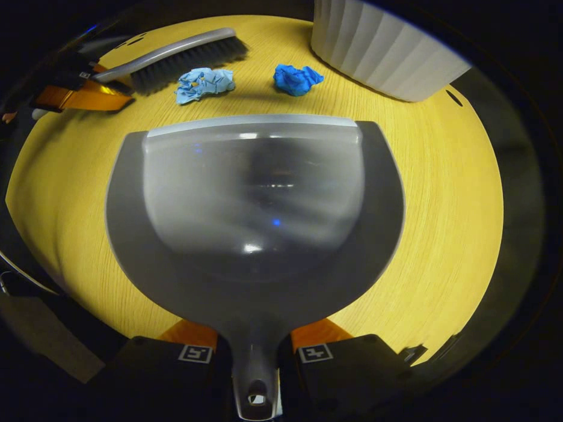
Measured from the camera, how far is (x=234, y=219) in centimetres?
13.5

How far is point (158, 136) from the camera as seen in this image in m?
0.13

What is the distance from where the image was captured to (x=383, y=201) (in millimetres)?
125

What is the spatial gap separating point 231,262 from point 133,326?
13.6 centimetres

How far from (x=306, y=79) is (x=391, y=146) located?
11.0 cm

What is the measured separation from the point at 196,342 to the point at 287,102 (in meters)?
0.22

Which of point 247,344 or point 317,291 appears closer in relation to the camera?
point 247,344

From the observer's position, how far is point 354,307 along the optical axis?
136 mm

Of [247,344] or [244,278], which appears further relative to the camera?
[244,278]

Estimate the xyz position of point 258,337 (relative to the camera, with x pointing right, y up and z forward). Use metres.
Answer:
(-0.009, -0.080, 0.086)

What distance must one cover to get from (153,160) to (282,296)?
15.7 centimetres

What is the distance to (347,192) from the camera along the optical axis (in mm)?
147

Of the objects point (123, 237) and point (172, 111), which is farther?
point (172, 111)

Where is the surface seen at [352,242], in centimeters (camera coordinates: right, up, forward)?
(5.3, -2.6, 13.4)

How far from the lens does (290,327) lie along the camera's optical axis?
0.294 ft

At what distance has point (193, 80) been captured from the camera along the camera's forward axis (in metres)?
0.12

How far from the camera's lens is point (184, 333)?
0.241 ft

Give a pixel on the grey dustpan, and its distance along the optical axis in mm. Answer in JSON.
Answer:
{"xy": [252, 217], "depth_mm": 137}
